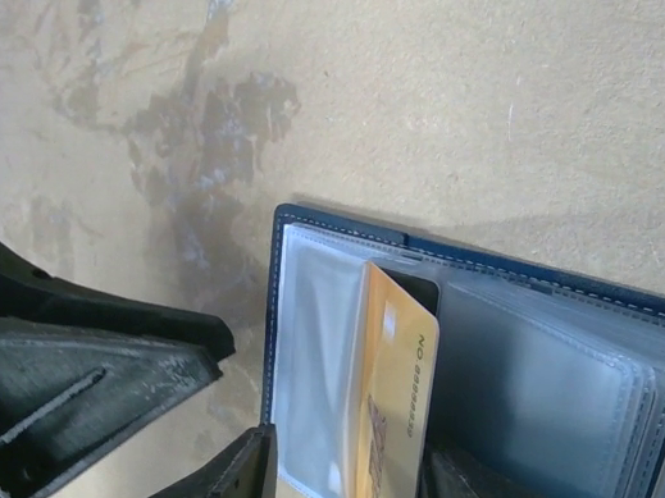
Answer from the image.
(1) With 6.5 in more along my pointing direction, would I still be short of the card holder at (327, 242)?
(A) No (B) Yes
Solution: (A)
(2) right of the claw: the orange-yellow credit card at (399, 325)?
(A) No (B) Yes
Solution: (B)
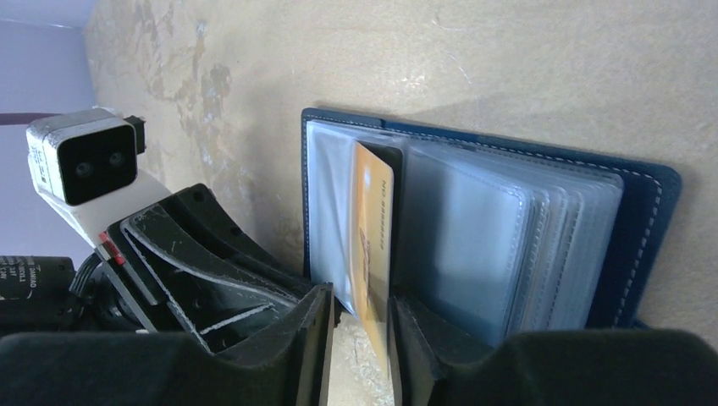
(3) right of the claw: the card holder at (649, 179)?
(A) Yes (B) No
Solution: (A)
